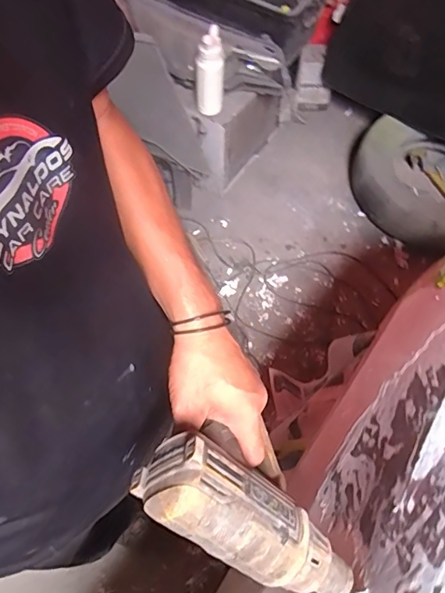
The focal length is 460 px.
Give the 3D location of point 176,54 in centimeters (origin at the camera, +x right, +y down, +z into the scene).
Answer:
(-15.5, -80.9, 152.3)

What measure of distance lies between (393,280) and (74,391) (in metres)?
1.577

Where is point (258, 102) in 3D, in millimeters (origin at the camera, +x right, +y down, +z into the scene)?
(134, -714, 1679)

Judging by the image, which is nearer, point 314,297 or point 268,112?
point 314,297

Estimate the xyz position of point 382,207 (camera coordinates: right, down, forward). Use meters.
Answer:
(0.602, -0.337, 1.721)

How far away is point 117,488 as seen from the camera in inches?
18.39

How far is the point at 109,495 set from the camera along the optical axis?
0.459 meters

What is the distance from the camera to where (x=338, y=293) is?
1.671m

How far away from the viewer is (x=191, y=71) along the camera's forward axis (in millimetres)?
1535

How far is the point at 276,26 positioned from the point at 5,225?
151.3cm

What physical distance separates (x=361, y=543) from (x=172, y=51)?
1.524 meters

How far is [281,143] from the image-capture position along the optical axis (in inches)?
79.80

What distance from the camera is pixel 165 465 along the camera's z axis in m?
0.350

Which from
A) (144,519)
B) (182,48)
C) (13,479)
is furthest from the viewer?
(182,48)

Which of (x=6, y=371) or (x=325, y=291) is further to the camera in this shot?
(x=325, y=291)

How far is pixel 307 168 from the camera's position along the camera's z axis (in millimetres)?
1979

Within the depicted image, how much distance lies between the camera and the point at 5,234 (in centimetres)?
24.1

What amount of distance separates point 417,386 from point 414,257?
3.914 feet

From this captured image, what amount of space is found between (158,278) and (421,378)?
0.434 m

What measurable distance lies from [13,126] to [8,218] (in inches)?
1.83

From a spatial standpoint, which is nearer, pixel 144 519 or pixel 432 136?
pixel 144 519

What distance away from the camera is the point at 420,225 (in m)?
1.611

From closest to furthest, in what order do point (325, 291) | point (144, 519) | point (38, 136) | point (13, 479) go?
point (38, 136)
point (13, 479)
point (144, 519)
point (325, 291)
